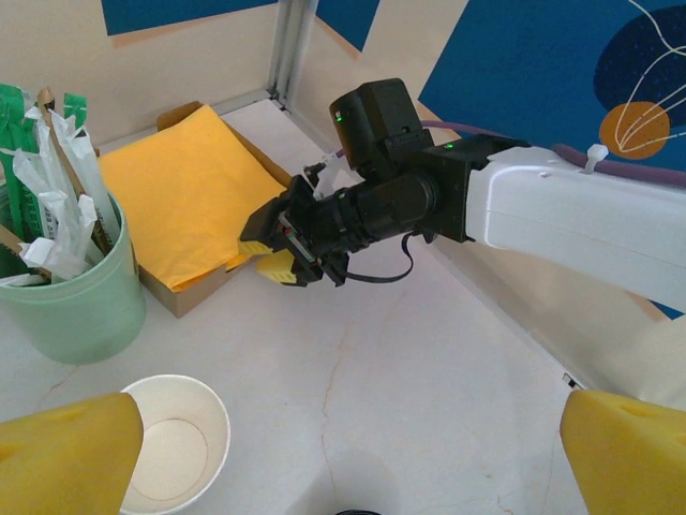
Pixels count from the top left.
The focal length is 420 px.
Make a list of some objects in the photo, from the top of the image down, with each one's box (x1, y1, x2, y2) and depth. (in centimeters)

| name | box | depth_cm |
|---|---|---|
| green packet | [0, 84, 43, 242] | 28.6 |
| wooden stir stick | [38, 88, 110, 255] | 27.3 |
| cardboard box | [139, 102, 290, 318] | 43.4 |
| yellow padded envelope | [100, 106, 284, 291] | 49.8 |
| white paper wrapper | [53, 114, 120, 246] | 28.0 |
| white paper wrapper | [13, 150, 57, 239] | 28.4 |
| white paper wrapper | [76, 195, 98, 260] | 27.7 |
| green plastic bucket | [0, 200, 146, 365] | 34.3 |
| white paper wrapper | [20, 238, 90, 281] | 23.6 |
| white paper wrapper | [0, 274, 45, 288] | 29.0 |
| white paper cup | [121, 374, 230, 515] | 35.4 |

